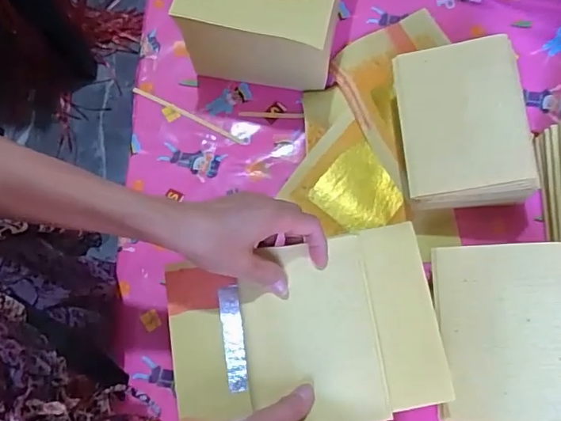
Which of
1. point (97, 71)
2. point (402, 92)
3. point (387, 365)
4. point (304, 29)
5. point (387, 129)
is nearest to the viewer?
point (387, 365)

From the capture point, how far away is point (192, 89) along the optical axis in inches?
24.80

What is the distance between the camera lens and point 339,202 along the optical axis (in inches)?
22.76

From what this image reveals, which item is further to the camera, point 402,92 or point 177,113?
point 177,113

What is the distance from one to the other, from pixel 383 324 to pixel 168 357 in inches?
9.57

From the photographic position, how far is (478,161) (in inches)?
19.57

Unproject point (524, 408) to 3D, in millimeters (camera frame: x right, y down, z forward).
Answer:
(208, 170, 431)

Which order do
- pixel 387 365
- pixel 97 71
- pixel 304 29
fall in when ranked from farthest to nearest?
pixel 97 71, pixel 304 29, pixel 387 365

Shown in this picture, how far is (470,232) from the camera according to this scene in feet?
1.88

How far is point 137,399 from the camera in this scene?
1.478 feet

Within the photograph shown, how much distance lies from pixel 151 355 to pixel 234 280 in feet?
0.50

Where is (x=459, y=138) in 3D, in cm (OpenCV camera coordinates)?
(18.0, -7.2, 50.9)

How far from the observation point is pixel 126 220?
0.37 m

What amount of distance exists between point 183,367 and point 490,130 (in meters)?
0.37

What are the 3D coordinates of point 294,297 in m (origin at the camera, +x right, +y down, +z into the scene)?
(0.012, 0.078, 0.449)

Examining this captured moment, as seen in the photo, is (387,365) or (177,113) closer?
(387,365)

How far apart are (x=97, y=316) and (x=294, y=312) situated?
0.601 feet

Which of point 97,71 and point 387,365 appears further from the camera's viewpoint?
point 97,71

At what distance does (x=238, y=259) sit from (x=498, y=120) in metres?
0.29

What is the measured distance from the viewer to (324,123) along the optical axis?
1.943 ft

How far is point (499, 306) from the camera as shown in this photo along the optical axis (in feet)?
1.51

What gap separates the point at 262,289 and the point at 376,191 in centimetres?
20.7

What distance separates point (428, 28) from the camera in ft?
2.07
